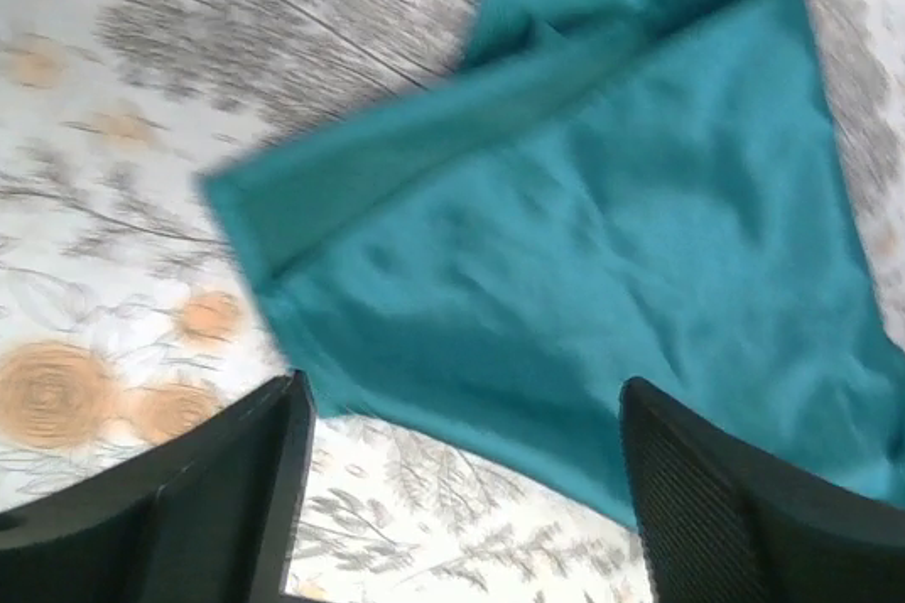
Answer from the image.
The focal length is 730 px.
(1) sideways move needed to align with the teal cloth seen at (559, 228)? Use cm.
Solution: 3.6 centimeters to the right
(2) Tool tip moves 6 centimeters along its heading. Still short of the teal cloth seen at (559, 228) afterwards?
Solution: yes
